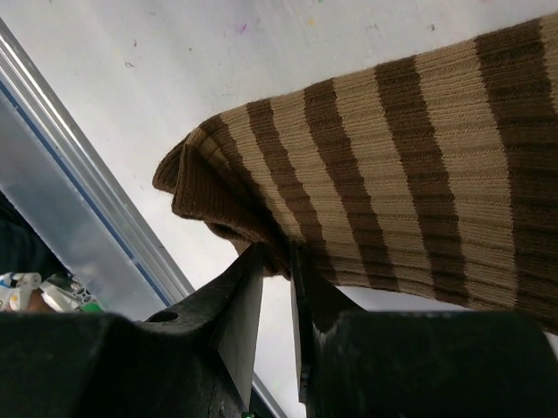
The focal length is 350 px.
<question>How far off is point (355, 218) from whoever took this picture? [inches] Tell me briefly.</question>
<answer>Looks like 4.6 inches.</answer>
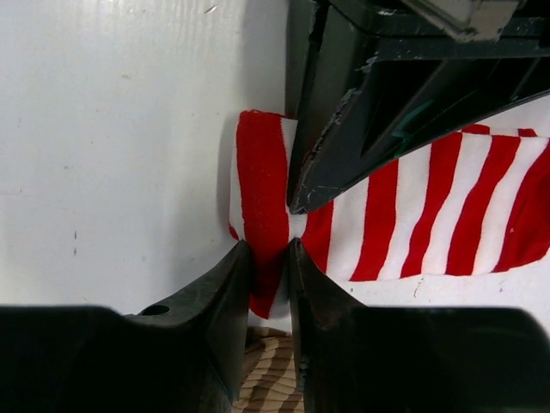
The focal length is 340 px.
<question>How far off is point (314, 255) from whoever took this picture? [inches] Tell me briefly.</question>
<answer>Looks like 6.6 inches.</answer>
